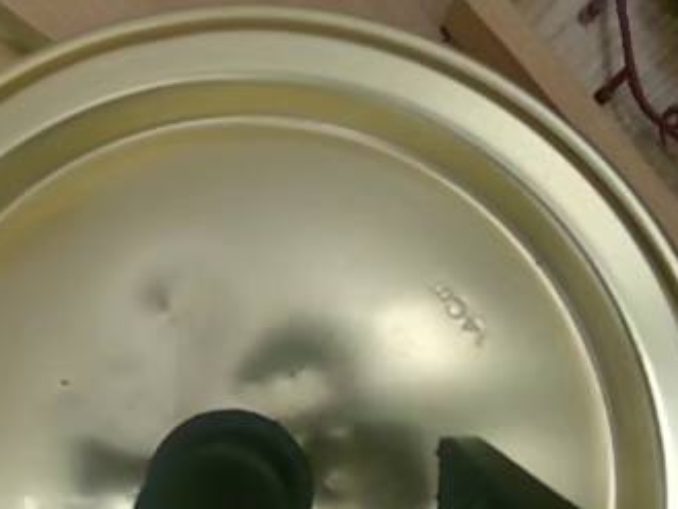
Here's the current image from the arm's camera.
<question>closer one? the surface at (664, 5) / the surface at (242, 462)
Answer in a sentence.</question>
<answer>It's the surface at (242, 462).</answer>
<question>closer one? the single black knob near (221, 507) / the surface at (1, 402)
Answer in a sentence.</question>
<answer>It's the single black knob near (221, 507).</answer>
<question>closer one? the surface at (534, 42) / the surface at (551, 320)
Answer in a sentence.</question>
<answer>It's the surface at (551, 320).</answer>
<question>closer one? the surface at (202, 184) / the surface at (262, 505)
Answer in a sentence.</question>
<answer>It's the surface at (262, 505).</answer>
